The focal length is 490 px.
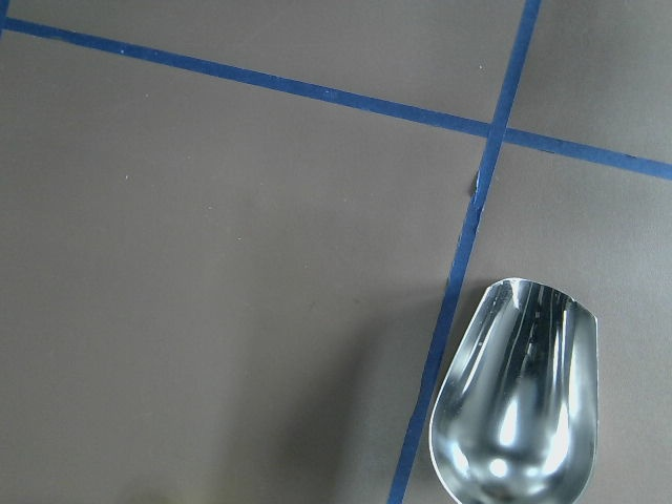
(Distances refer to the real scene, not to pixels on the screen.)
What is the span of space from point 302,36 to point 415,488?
1.084ft

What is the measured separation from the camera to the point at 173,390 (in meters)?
0.360

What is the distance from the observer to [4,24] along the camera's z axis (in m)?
0.387

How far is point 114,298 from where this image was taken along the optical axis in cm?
36.8

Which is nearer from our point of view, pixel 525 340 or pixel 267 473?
pixel 525 340

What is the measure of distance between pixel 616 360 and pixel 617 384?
0.016 m

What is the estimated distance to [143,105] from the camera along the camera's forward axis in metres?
0.369

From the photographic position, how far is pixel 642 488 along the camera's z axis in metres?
0.316

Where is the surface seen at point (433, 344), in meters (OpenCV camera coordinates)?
(0.066, 0.065, 0.335)

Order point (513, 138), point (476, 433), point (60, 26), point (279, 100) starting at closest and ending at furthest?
1. point (476, 433)
2. point (513, 138)
3. point (279, 100)
4. point (60, 26)

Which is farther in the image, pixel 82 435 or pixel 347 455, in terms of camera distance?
pixel 82 435

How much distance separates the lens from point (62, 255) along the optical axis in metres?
0.374

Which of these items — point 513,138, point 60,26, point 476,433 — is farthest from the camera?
point 60,26

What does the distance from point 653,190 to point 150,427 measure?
0.389 metres

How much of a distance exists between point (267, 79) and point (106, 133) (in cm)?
13.2

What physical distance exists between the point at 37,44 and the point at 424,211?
331 mm

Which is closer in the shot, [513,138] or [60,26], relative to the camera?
[513,138]

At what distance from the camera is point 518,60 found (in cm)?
33.2

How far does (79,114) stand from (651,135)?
1.353 ft

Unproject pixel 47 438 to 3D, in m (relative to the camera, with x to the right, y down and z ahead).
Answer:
(-0.223, 0.145, 0.372)

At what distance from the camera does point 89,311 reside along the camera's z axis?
370 millimetres

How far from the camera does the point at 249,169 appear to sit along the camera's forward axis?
1.168 ft

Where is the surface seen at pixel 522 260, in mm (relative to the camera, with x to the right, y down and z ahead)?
(125, 7, 328)
